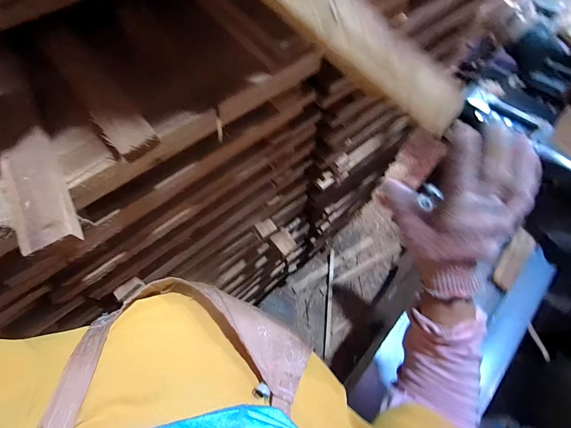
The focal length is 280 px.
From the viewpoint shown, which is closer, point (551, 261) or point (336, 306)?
point (551, 261)

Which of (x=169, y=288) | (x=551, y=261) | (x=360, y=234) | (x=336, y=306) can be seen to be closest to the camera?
(x=169, y=288)

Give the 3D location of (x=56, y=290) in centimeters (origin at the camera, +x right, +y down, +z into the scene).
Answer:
(-32.9, 11.0, 40.9)

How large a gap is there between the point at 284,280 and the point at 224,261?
2.316ft

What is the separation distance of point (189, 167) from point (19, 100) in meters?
0.194

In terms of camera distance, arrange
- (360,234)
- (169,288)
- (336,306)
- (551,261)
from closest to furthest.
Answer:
(169,288)
(551,261)
(336,306)
(360,234)

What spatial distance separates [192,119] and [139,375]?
0.260 metres

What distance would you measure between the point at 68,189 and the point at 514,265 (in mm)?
829

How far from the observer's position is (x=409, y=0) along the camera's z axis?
396 mm

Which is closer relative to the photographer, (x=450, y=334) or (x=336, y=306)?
(x=450, y=334)

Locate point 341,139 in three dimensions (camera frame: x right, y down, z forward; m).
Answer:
(0.134, -0.176, 0.675)

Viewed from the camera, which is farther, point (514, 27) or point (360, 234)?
point (360, 234)

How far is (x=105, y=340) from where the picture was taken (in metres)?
0.227

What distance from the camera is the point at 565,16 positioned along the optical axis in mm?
1047

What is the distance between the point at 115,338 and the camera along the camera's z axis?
23.4cm

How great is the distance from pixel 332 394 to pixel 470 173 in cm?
26.2

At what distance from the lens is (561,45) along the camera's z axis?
0.831 m

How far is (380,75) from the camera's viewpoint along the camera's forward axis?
264 millimetres

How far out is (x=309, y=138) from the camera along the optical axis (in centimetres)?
55.7

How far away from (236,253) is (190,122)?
1.626 feet

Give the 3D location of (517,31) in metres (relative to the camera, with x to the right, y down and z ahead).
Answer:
(0.708, -0.558, 0.869)

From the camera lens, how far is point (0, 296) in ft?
1.104

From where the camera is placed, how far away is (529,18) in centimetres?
84.6
